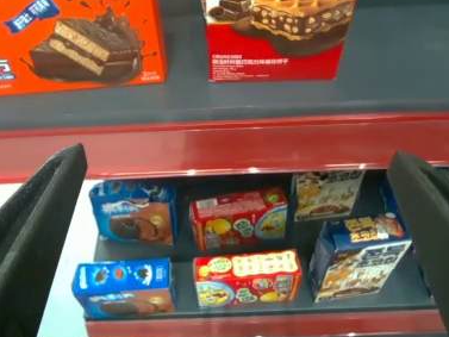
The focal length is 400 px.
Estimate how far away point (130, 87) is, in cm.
29.6
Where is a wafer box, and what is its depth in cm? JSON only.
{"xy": [279, 6], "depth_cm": 24.9}
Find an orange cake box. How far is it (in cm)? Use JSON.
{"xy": [24, 29], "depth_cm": 25.8}
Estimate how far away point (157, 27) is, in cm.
26.4
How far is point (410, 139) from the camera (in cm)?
27.9
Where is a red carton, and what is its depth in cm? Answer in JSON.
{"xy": [236, 219], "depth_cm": 60.9}
